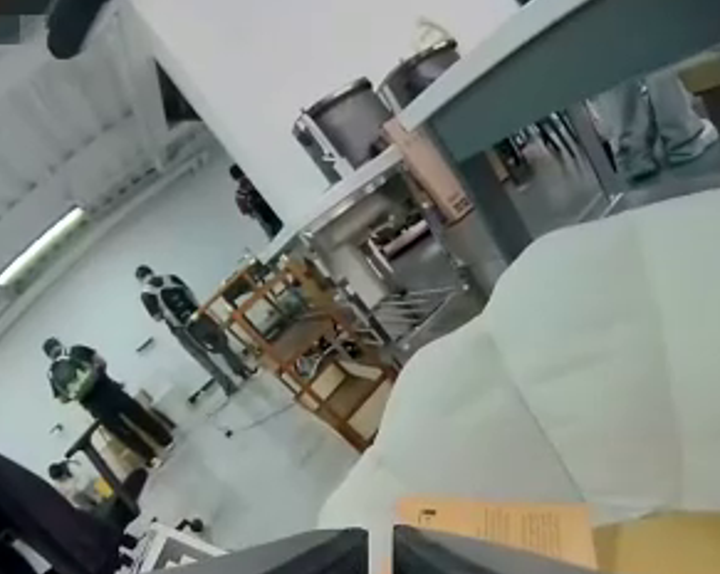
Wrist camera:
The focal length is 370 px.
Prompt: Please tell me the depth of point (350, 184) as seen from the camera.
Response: roughly 1.24m

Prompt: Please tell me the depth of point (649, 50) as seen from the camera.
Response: roughly 0.26m

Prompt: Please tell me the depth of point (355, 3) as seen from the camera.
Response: roughly 2.79m

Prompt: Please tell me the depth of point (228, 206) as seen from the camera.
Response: roughly 4.40m

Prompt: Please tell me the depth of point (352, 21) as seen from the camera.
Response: roughly 2.74m

